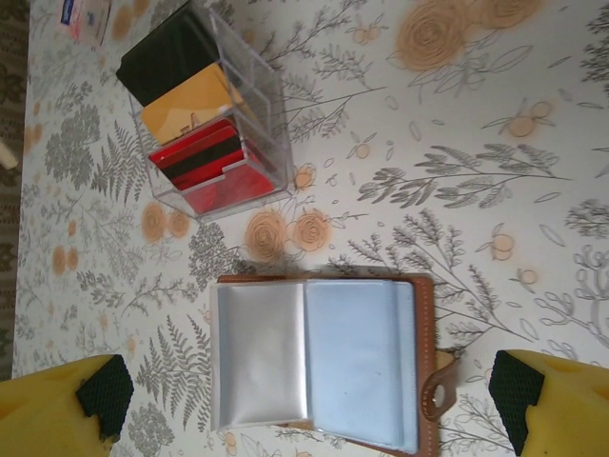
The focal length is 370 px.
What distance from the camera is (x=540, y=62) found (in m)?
0.184

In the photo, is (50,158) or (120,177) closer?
(120,177)

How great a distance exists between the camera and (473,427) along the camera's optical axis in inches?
7.69

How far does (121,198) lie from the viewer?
402 mm

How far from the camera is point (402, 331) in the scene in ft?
0.706

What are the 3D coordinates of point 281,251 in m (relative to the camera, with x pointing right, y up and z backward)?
(-0.019, -0.017, -0.274)

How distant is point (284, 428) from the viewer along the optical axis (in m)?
0.266

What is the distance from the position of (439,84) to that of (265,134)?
0.113 meters

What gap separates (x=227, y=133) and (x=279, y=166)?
0.041 metres

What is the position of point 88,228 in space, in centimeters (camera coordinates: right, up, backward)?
(-26.1, 0.0, -44.1)

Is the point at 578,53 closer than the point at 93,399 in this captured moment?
No

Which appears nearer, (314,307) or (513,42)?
(513,42)

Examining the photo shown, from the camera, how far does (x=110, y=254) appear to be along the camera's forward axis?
16.16 inches

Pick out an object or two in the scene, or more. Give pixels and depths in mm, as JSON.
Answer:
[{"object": "small brown leather-look card holder", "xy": [319, 362], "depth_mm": 239}]

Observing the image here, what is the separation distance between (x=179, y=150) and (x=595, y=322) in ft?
0.871

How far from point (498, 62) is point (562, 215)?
3.42 inches

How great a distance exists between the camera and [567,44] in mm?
178

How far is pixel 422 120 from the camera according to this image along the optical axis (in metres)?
0.218
